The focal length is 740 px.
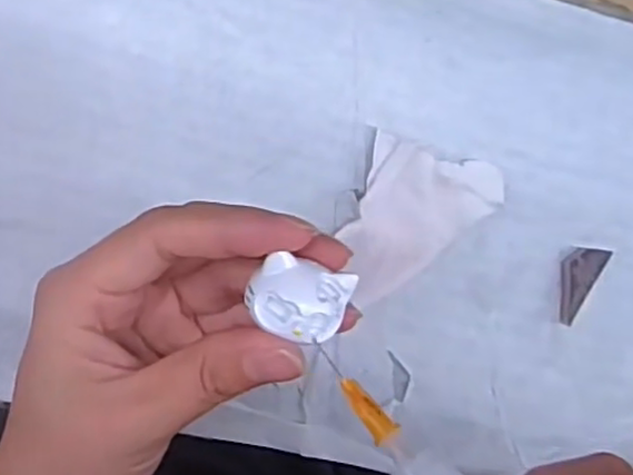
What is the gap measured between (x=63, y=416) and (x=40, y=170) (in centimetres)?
13.5

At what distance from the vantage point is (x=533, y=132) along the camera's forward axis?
0.358m

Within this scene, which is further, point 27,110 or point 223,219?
point 27,110

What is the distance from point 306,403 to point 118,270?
165mm

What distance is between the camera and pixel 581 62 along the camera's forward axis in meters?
0.363

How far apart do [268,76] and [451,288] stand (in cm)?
12.7

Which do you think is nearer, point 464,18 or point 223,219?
point 223,219

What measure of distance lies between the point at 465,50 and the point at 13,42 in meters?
0.199

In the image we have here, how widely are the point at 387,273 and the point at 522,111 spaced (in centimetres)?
9.9

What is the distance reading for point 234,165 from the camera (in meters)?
0.320

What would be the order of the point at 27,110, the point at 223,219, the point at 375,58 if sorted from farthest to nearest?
1. the point at 375,58
2. the point at 27,110
3. the point at 223,219

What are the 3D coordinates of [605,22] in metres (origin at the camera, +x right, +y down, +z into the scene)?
(0.134, -0.102, 0.373)

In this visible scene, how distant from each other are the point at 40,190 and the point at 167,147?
5.6cm

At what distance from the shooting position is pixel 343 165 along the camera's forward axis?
1.096ft

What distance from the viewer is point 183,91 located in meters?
0.312

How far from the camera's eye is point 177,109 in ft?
1.022

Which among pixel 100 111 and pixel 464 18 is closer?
pixel 100 111

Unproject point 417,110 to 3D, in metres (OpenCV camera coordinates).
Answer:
(0.043, -0.057, 0.342)

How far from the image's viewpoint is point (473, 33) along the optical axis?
348mm

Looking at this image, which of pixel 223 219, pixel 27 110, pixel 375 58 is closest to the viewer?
pixel 223 219

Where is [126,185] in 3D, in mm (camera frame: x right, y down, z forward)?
(-82, -22, 306)

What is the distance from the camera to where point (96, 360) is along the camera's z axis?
195 mm

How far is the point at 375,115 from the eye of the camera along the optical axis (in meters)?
0.337
